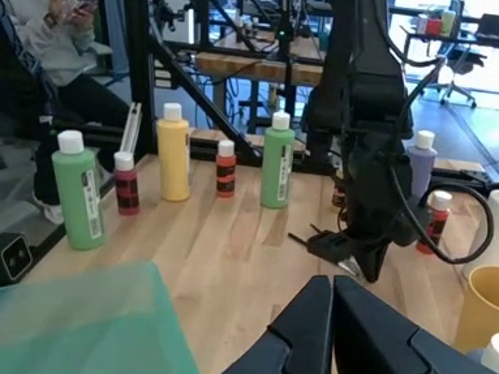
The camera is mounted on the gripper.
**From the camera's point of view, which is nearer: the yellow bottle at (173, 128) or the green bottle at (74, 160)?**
The green bottle, I think.

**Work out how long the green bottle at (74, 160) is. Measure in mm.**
Around 163 mm long.

